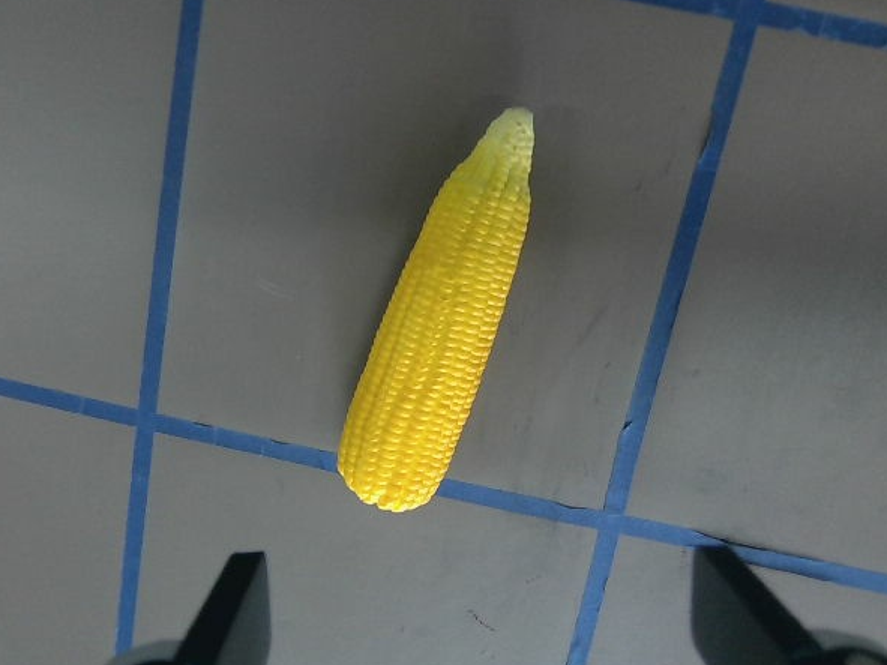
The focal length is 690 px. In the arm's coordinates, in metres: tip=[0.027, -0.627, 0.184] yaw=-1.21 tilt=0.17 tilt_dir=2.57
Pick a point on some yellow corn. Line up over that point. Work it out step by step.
Yellow corn: pixel (417, 388)
Where the gripper would land: (496, 361)
Offset right in the picture ~ -0.032 m
Offset up in the picture ~ 0.000 m
Picture right, in the arm's axes = (cos(yaw), sin(yaw)) = (cos(-1.21), sin(-1.21)) = (0.353, -0.936)
Picture up, in the arm's axes = (-sin(yaw), cos(yaw)) = (0.936, 0.353)
Move = offset right * picture right + offset up * picture up = -0.032 * (0.353, -0.936) + 0.000 * (0.936, 0.353) = (-0.011, 0.030) m
Target = tip + move = (0.027, -0.627) + (-0.011, 0.030) = (0.016, -0.597) m
Length of the move = sqrt((-0.011)**2 + 0.030**2) = 0.032 m
Lined up before moving (within 0.02 m)? 0.032 >= 0.02, so no
